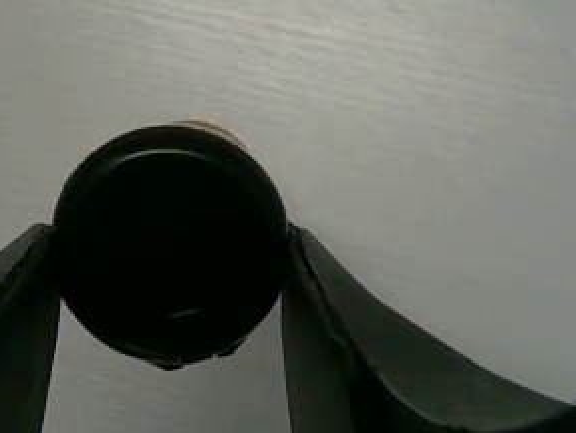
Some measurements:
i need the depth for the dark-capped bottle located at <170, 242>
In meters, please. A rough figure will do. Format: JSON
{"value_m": 0.13}
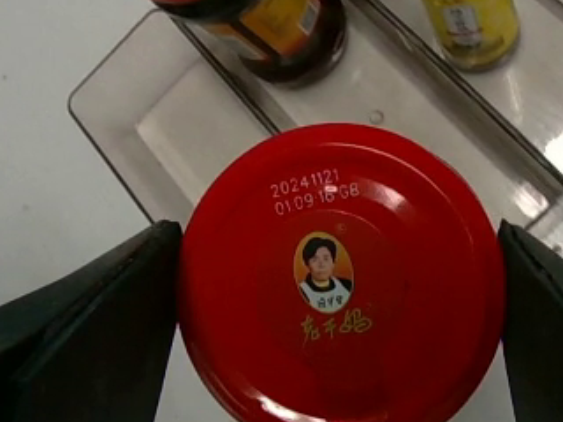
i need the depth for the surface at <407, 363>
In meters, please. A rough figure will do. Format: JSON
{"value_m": 0.13}
